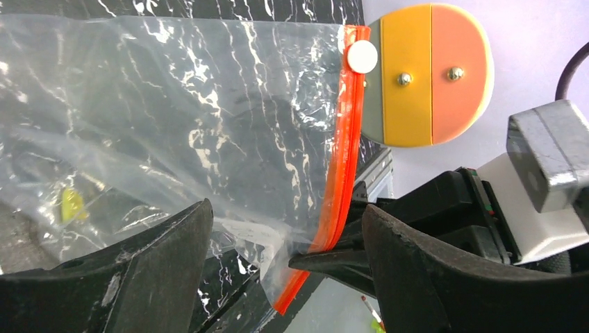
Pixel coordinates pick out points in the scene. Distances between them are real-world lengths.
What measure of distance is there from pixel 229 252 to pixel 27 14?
29.7 centimetres

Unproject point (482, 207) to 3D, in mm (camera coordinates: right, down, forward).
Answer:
(108, 21, 166)

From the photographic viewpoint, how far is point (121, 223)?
274mm

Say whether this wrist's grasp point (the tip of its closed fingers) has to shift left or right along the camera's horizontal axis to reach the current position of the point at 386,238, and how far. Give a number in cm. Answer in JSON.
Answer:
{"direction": "right", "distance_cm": 3.7}

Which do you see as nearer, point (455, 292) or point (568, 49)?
point (455, 292)

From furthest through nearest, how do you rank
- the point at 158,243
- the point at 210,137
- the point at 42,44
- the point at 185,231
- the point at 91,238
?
the point at 210,137, the point at 91,238, the point at 42,44, the point at 185,231, the point at 158,243

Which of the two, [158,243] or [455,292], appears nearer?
[455,292]

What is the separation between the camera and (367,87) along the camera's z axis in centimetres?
53.7

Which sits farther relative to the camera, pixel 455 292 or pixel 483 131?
pixel 483 131

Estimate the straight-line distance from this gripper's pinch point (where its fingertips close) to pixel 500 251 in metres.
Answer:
0.114

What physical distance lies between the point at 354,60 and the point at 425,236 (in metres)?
0.095

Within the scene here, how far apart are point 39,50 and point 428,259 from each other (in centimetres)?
28.9

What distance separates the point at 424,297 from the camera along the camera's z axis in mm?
77

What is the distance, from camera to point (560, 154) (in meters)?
0.126

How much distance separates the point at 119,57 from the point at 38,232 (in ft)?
0.524

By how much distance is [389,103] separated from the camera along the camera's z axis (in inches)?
20.40

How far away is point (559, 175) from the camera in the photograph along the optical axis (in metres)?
0.123

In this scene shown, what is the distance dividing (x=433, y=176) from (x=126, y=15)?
2.454 ft

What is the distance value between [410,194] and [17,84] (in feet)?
0.934

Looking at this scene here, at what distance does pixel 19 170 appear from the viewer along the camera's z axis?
216 mm

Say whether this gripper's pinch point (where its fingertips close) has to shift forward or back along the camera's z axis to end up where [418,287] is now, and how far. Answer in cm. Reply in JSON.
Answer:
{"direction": "back", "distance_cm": 6.9}

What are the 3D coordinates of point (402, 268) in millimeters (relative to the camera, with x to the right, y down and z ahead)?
(35, 30, 92)

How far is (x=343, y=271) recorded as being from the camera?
8.31 inches

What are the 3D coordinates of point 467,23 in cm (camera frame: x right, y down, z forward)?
(26.2, -21.6, 43.7)

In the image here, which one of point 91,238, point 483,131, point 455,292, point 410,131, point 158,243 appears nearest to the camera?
point 455,292

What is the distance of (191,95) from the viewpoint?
1.078ft

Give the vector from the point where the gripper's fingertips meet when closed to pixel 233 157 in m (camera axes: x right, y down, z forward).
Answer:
(-0.067, -0.033, 0.228)
